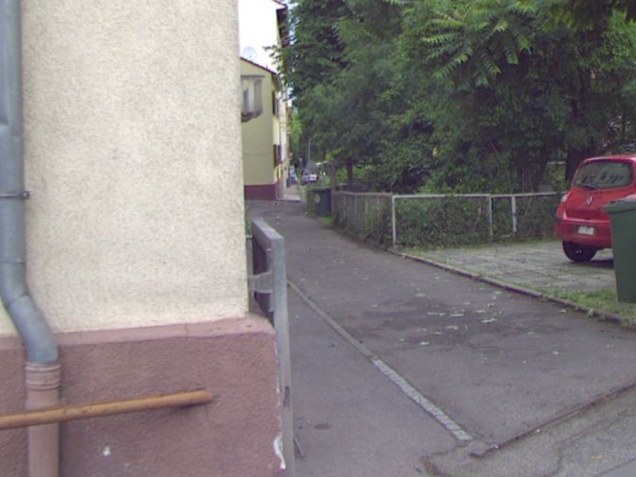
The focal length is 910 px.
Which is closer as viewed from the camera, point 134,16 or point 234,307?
point 134,16

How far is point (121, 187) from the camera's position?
11.2 feet

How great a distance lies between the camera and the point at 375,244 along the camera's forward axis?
17.6 m

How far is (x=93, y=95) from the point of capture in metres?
3.34

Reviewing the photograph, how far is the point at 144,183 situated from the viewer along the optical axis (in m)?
3.41

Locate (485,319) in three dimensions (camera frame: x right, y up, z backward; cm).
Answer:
(161, -75, -878)

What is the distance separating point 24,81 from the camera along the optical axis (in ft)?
10.8

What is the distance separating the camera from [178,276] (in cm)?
343

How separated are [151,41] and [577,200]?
390 inches

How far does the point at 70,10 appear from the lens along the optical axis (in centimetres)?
331

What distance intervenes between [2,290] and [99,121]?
0.68 m

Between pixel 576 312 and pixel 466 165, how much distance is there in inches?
403

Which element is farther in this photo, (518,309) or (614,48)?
(614,48)

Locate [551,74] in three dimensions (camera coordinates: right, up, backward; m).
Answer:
(4.73, 3.20, -18.19)

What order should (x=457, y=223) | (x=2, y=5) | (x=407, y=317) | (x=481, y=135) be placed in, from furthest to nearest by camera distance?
(x=481, y=135) > (x=457, y=223) > (x=407, y=317) > (x=2, y=5)

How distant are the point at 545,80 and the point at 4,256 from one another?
16.5m

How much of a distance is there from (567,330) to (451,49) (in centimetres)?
1121

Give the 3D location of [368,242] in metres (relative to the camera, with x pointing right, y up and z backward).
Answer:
(1.01, -0.07, -18.34)

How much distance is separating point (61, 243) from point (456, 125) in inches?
620

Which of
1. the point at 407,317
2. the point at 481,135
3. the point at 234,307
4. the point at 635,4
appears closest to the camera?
the point at 635,4

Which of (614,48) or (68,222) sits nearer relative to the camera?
(68,222)

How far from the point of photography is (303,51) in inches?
1682

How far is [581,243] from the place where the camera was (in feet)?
42.1
